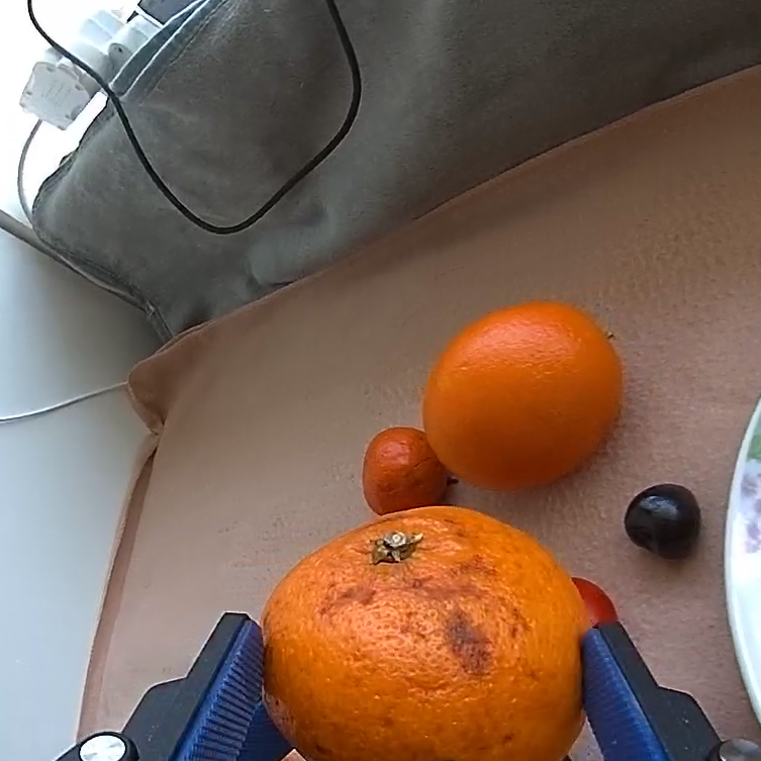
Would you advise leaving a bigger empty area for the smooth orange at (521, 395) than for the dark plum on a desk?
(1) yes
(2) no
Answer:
(1) yes
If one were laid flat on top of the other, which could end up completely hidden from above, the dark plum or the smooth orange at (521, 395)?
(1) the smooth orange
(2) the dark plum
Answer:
(2) the dark plum
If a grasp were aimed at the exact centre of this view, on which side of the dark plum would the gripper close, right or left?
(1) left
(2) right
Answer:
(1) left
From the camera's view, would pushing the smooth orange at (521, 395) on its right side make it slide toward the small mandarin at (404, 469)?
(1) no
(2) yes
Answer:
(2) yes
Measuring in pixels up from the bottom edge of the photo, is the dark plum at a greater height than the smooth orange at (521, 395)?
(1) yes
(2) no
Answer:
(2) no
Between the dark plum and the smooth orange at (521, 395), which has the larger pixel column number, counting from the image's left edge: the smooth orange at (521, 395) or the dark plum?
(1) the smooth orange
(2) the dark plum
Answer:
(2) the dark plum
